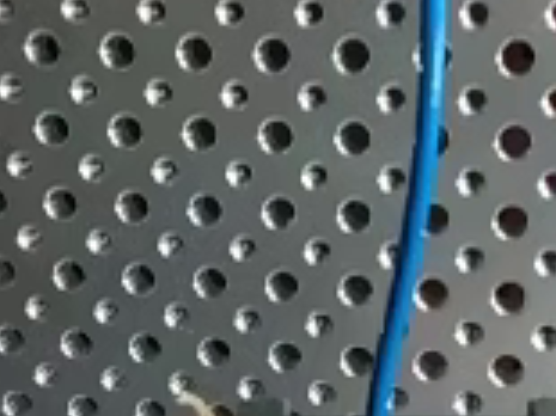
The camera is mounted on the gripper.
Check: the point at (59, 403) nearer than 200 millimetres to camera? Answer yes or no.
no

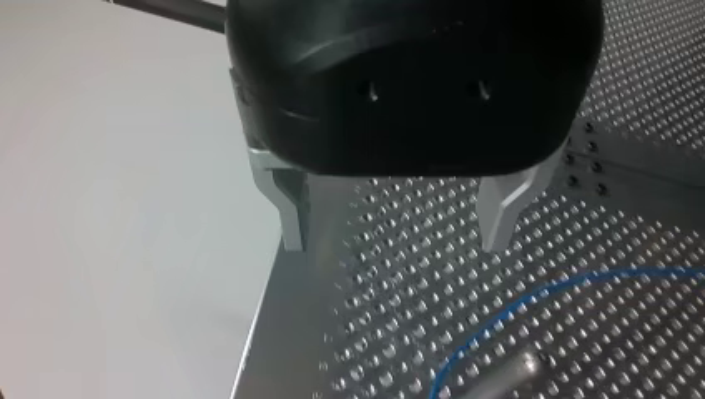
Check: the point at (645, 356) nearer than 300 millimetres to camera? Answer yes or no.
no

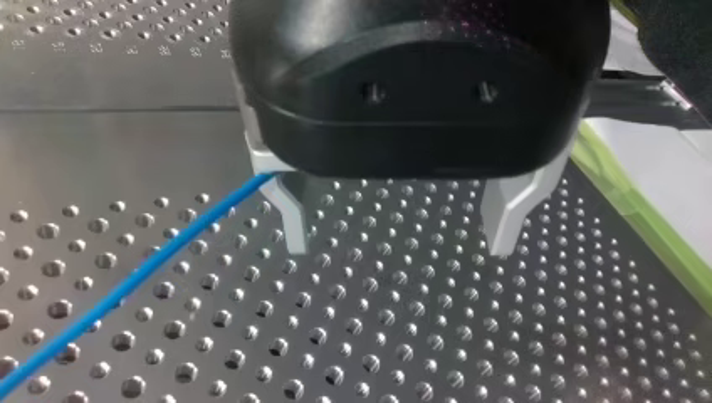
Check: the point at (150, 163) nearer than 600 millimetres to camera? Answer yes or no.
yes

